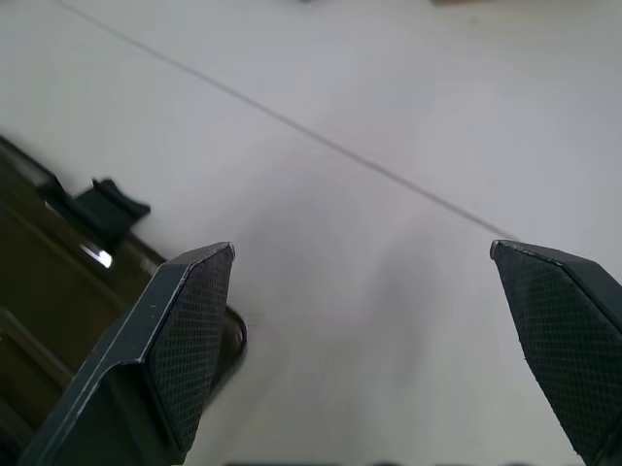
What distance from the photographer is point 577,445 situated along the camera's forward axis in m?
0.069

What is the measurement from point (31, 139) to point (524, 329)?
24.2cm

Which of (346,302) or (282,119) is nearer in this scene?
(346,302)

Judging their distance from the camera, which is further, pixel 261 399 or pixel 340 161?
pixel 340 161

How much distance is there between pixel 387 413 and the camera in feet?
0.452

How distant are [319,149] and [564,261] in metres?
0.162

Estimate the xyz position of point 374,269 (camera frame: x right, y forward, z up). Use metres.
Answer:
(0.030, 0.175, -0.017)

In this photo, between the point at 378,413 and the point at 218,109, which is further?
the point at 218,109

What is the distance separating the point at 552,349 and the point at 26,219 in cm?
20.5

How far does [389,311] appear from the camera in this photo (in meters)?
0.162

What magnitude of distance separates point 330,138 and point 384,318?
115 mm

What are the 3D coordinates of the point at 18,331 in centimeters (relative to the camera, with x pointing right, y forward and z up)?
(-11.2, 14.6, -3.8)

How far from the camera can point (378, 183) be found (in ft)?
0.687

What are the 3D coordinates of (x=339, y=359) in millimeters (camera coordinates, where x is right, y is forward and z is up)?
(12, 149, -49)

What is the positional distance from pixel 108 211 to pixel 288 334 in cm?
10.4

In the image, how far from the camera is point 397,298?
0.543 feet

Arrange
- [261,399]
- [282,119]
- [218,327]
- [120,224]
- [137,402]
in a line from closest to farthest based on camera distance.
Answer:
[137,402] < [218,327] < [261,399] < [120,224] < [282,119]

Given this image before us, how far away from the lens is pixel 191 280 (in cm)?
7.4

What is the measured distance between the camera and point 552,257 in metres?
0.079

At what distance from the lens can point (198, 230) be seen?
0.592ft

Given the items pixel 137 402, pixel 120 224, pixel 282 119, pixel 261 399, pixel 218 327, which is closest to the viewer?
pixel 137 402

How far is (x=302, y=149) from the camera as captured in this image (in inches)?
8.68

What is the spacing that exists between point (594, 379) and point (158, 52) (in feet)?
0.957
